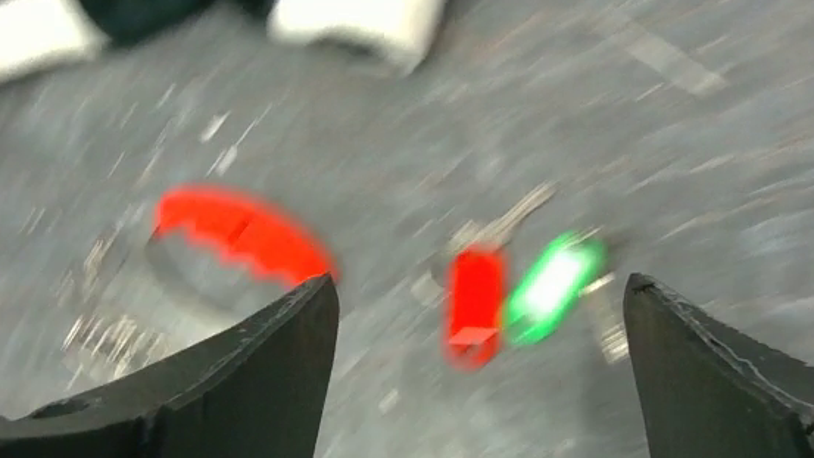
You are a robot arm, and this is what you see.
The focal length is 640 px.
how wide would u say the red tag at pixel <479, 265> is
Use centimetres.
2.1 centimetres
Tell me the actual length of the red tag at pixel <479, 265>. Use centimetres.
4.9 centimetres
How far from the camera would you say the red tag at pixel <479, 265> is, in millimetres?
262 millimetres
